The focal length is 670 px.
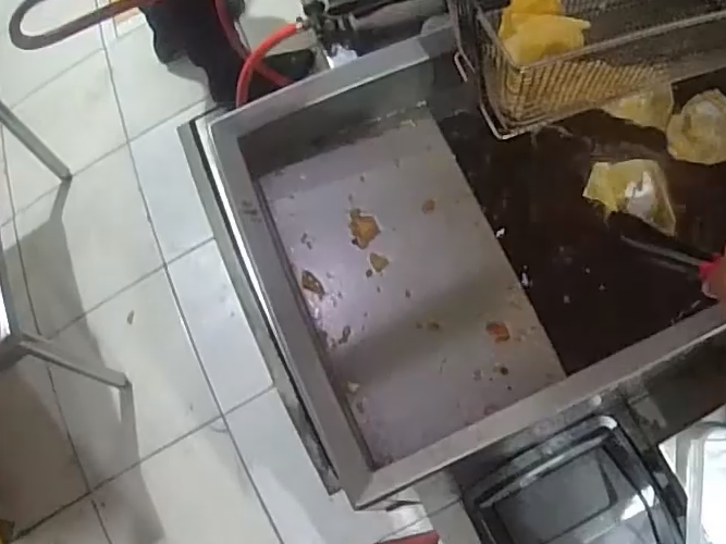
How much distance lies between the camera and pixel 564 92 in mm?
532

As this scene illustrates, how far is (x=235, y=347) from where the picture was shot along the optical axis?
157.3 centimetres

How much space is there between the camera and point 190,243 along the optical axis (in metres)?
1.69

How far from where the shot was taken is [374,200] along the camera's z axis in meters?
0.70

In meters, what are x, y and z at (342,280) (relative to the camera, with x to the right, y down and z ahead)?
(-0.020, 0.008, 0.665)

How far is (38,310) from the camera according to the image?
1786 millimetres

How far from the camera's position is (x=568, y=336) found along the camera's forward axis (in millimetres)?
679

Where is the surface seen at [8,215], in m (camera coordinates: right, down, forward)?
(-1.110, -0.203, 1.852)

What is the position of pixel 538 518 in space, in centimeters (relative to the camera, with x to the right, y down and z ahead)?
(23.9, 34.6, 87.0)

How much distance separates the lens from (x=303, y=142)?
2.472 feet

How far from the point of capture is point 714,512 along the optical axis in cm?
72.3

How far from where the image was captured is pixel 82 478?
1.55 m
